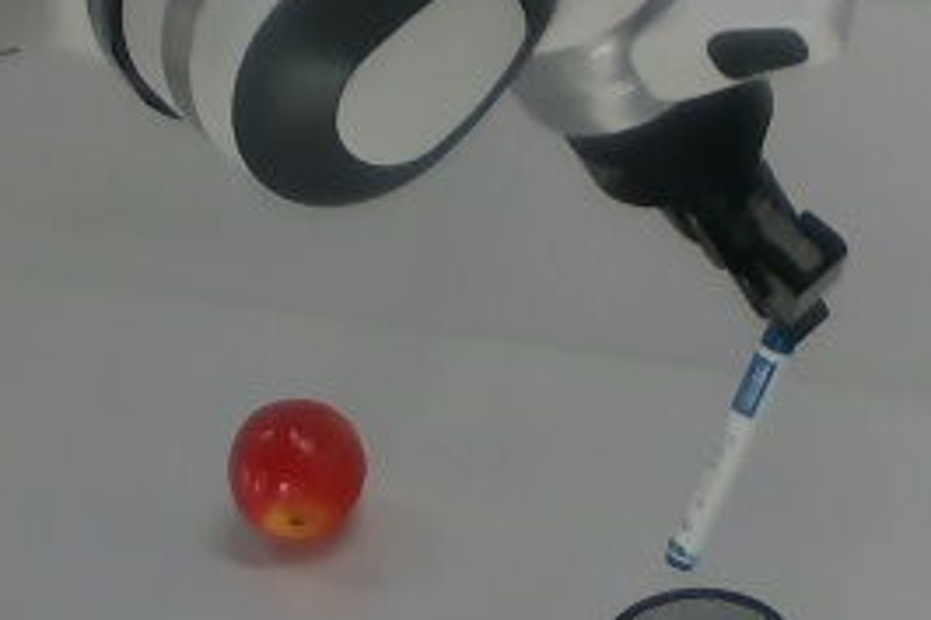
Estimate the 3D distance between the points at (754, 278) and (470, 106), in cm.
21.7
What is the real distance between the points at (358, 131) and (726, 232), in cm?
21.7
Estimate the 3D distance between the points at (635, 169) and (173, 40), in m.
0.189
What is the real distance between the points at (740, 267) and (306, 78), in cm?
25.9
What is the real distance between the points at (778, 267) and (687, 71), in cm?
10.5
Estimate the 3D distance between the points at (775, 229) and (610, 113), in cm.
9.5
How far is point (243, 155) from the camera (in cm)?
65.3
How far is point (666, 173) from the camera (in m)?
0.762
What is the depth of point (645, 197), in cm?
77.6
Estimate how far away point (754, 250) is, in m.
0.829
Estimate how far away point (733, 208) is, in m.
0.782
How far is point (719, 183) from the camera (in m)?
0.771
